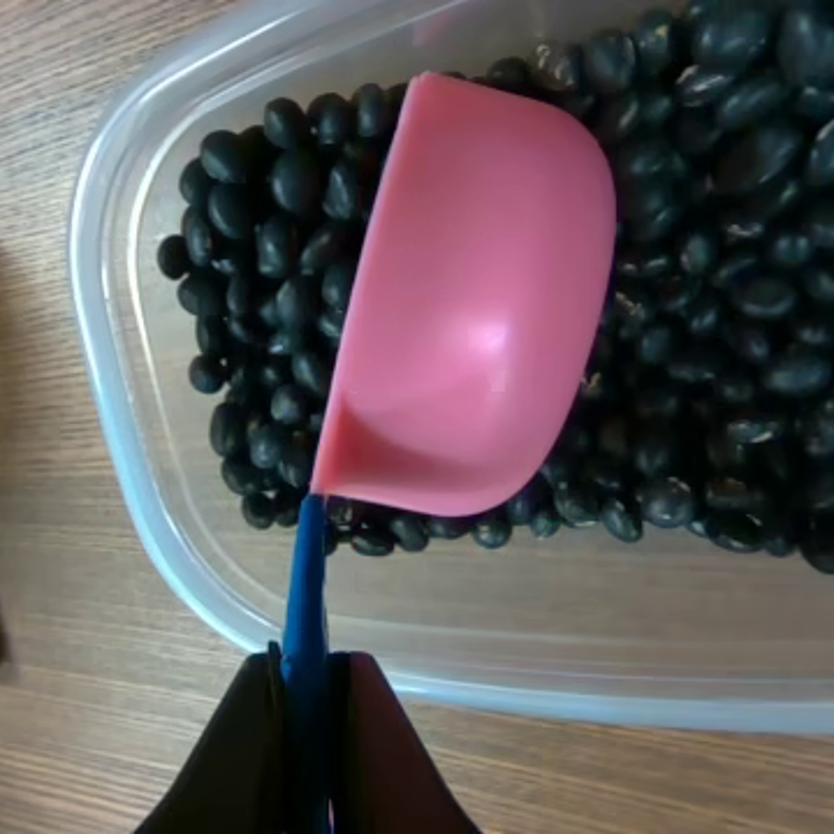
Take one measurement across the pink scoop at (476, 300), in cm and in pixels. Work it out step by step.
True span ≈ 6.8 cm
Opposite edges: (426, 514), (524, 99)
Span in the image = √((524 − 426)² + (514 − 99)²) = 426 px
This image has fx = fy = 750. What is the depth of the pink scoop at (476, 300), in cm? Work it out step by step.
Depth = focal length × true span / span in the image = 750 × 6.8 / 426 = 12.0 cm
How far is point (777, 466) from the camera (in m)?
0.128
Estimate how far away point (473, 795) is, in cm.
22.6
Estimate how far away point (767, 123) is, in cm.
11.7
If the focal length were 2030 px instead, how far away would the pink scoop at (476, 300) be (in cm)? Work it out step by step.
Depth = focal length × true span / span in the image = 2030 × 6.8 / 426 = 32.4 cm
